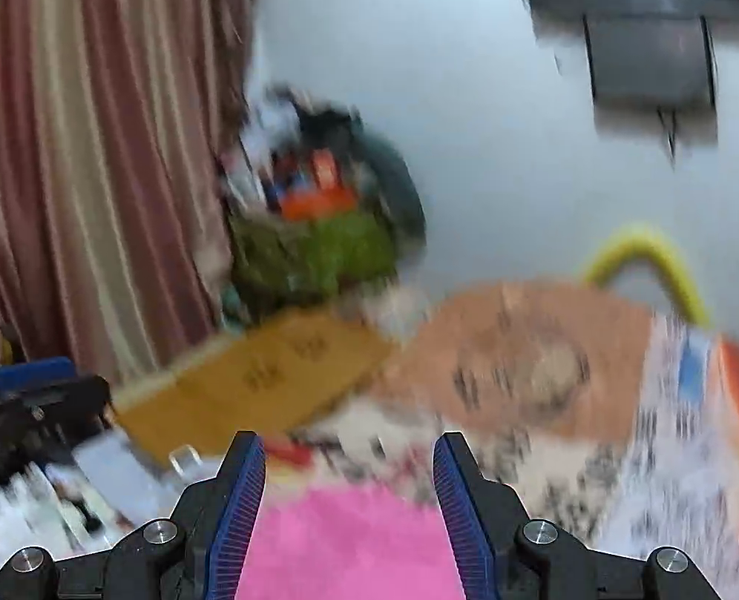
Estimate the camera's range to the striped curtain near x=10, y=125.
117.8 cm
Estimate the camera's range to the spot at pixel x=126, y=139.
153.0 cm
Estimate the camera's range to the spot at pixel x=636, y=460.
43.9 cm
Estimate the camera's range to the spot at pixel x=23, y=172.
122.9 cm
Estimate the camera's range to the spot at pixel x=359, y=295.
129.5 cm
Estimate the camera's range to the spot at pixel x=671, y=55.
99.4 cm
